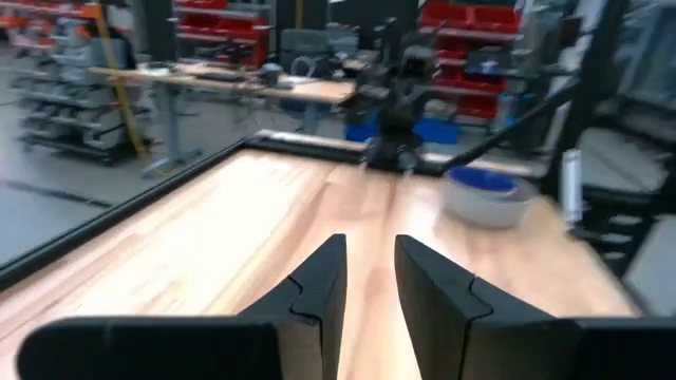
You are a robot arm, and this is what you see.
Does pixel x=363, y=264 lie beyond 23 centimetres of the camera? Yes.
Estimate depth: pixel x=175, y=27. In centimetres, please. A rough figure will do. 519 centimetres.
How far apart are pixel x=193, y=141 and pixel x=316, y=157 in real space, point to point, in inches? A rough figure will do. 124 inches.
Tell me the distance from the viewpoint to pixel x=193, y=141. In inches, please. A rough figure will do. 142 inches.
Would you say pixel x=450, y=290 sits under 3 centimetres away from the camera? No.
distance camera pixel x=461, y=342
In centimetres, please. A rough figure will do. 6 centimetres.
